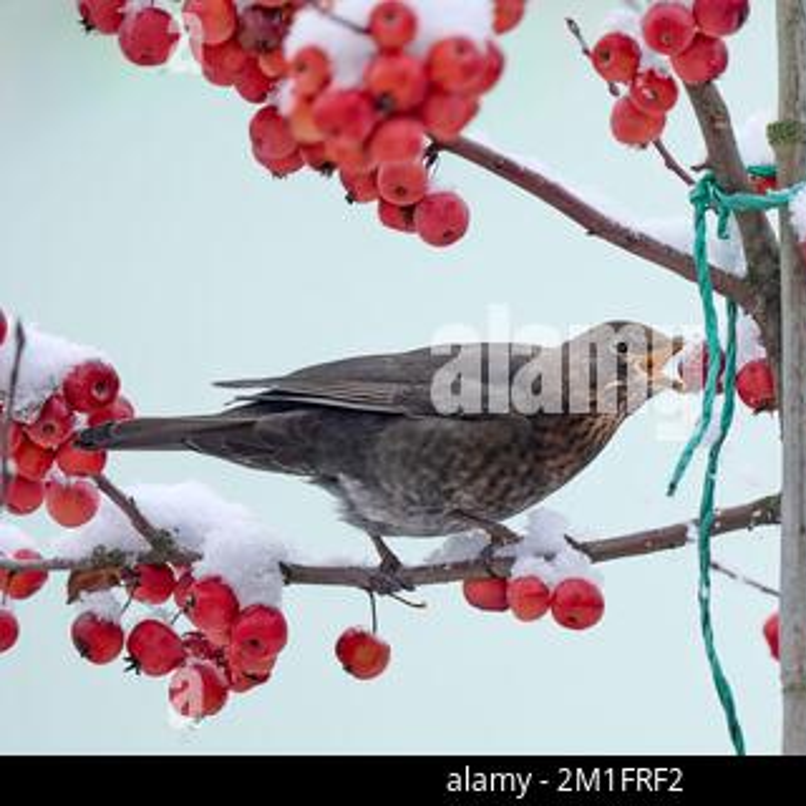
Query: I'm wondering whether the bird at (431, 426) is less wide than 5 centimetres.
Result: No
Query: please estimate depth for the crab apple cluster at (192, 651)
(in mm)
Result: 1108 millimetres
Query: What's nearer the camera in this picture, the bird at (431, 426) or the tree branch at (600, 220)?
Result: The tree branch
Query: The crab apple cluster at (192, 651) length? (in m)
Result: 0.078 metres
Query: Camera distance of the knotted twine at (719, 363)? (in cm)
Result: 98.3 centimetres
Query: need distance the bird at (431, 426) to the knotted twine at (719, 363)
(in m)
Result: 0.384 metres
